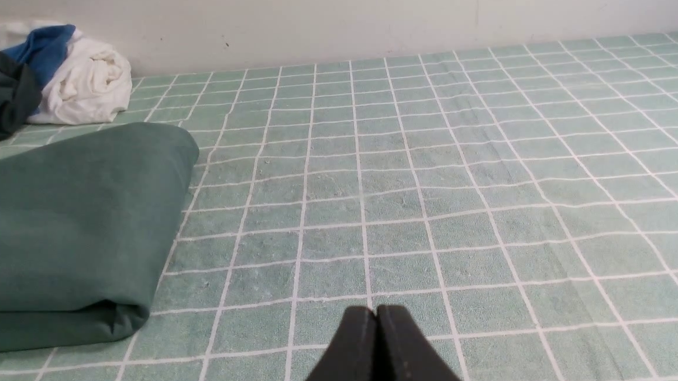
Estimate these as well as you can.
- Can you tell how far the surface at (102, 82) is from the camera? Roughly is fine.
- 28 inches
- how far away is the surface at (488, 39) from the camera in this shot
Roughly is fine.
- 30 inches
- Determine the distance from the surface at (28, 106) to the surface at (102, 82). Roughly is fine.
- 4 inches
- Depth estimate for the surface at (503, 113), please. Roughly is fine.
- 23 inches
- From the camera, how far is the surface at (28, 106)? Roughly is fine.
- 26 inches
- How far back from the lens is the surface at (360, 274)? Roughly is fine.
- 14 inches
